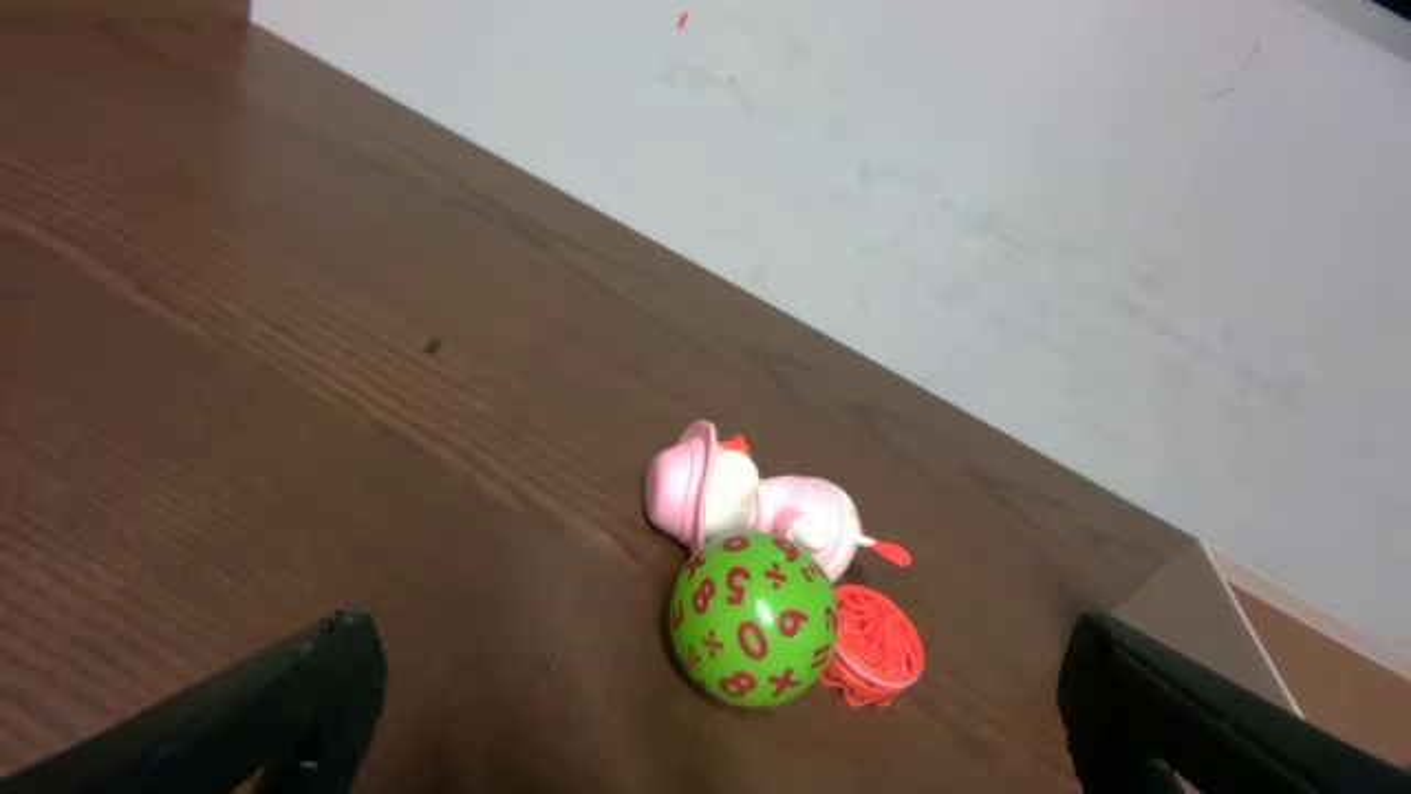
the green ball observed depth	9.9 in
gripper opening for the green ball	2.4 in
